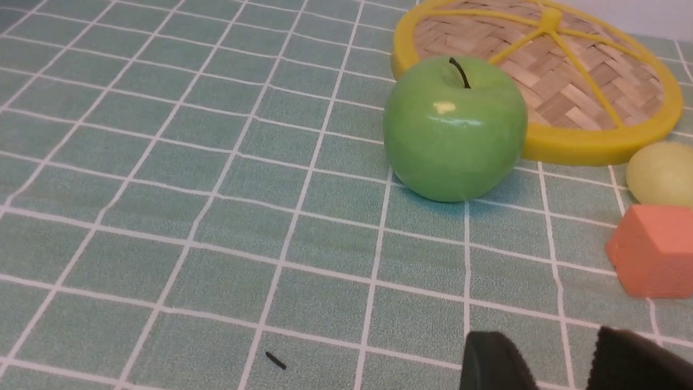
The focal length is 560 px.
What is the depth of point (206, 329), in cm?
25.3
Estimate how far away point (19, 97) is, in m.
0.358
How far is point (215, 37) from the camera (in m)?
0.453
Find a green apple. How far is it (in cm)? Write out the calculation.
Location: (454, 111)
Edges: (455, 57), (455, 201)
Size in pixels = 201 - 57 = 144 px
Real size ~ 7.9 cm
Depth = focal length * real size / size in pixels = 560 * 7.9 / 144 = 30.7 cm
